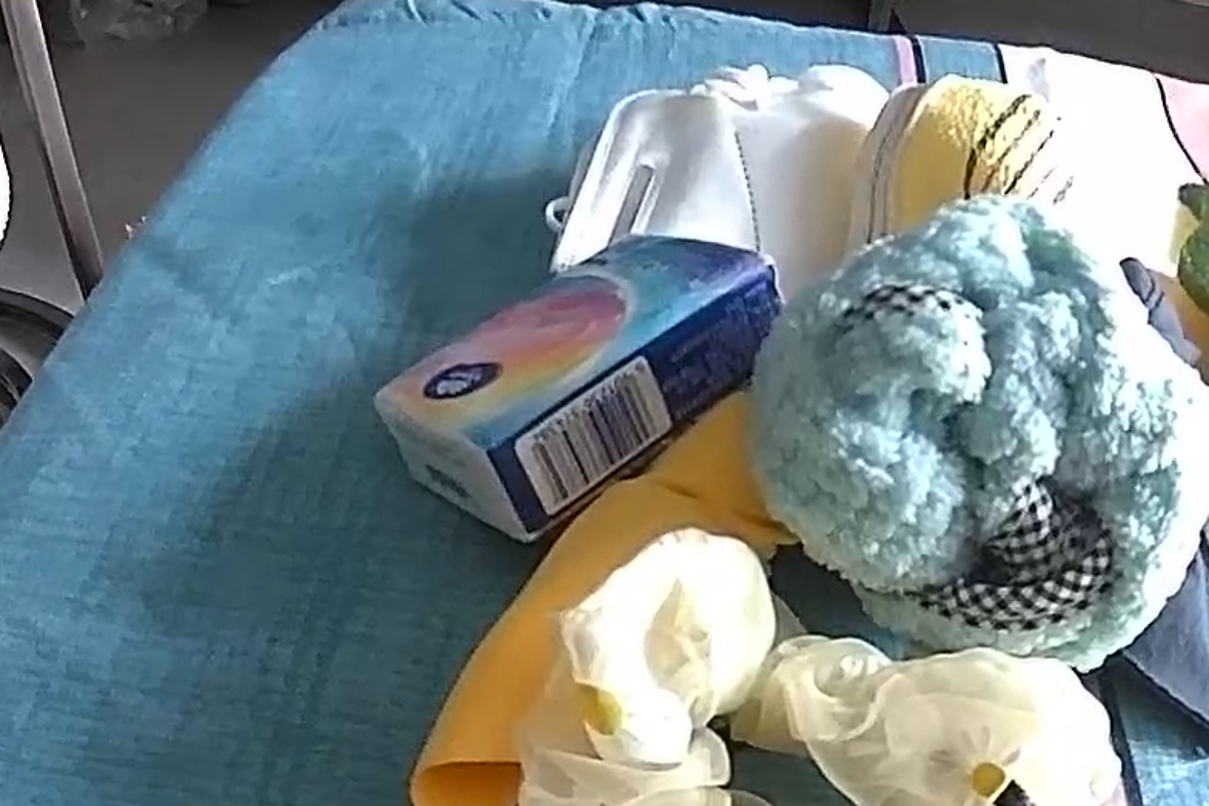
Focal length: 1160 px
Question: how far and which way, in camera directions (left/right, up/down, forward/back), is the white mask near x=684, y=179 from the blue cloth near x=160, y=503?
Answer: Right 12.0 cm, up 9.0 cm, forward 5.3 cm.

Question: which way does the blue cloth near x=160, y=503 need to move to get to the blue tissue pack? left or right?
Answer: Right.

Question: one word, left or right: which side of the blue cloth near x=160, y=503 is the yellow cloth near x=529, y=663 on in the picture?
Answer: Right.

Question: Down or up in the picture: which way must the white mask go to end up at the yellow cloth near x=529, y=663?
Answer: Down.

Question: To put the blue tissue pack at the yellow cloth near x=529, y=663, which way in the frame must it move? Answer with up or down.
Answer: Down.

Question: Which is it for the white mask to reach the yellow cloth near x=529, y=663: farther from the camera, or closer to it?
Answer: Closer.

